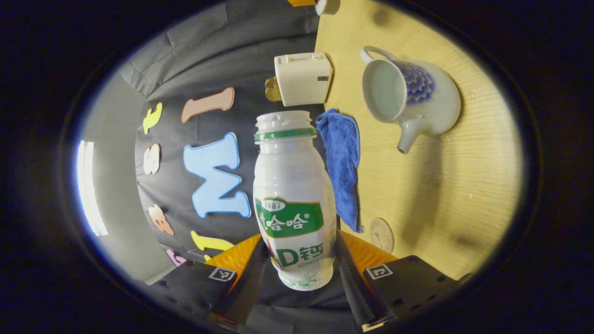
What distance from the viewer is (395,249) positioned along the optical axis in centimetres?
20.1

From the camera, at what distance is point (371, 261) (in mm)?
72

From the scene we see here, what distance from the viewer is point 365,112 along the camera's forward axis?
0.266 meters

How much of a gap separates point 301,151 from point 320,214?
0.150 ft

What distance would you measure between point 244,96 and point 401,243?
81.1 centimetres

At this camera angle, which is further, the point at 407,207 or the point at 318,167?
the point at 407,207

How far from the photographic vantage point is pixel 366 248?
91mm

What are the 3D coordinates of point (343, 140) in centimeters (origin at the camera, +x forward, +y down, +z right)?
(39.0, -9.4, 12.8)

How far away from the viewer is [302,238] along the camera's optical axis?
0.088m

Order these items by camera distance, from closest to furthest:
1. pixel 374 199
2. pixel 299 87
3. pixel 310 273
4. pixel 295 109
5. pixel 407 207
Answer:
pixel 310 273, pixel 407 207, pixel 374 199, pixel 299 87, pixel 295 109

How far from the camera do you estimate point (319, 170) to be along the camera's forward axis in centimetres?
9.5

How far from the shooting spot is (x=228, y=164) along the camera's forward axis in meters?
0.619

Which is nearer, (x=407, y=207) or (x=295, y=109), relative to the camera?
(x=407, y=207)

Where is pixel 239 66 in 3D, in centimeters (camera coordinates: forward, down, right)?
(54.1, -61.4, -30.4)

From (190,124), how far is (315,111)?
2.147 ft

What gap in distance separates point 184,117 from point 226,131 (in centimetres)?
34.0

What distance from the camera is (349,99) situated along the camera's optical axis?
1.062ft
